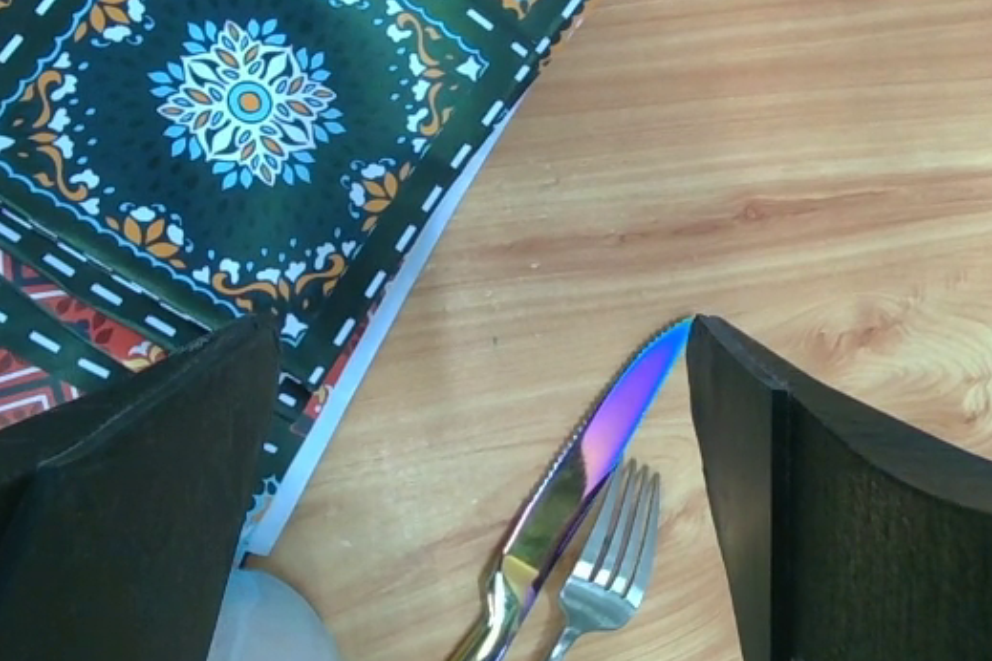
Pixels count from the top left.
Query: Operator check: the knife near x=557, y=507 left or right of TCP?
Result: Right
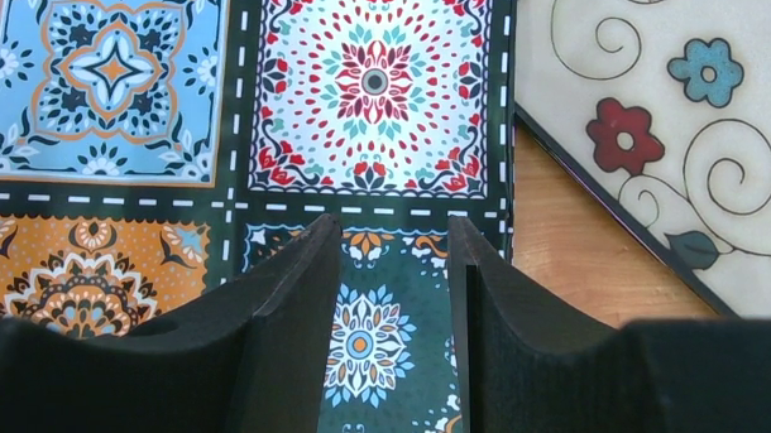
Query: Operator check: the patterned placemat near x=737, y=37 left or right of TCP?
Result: Right
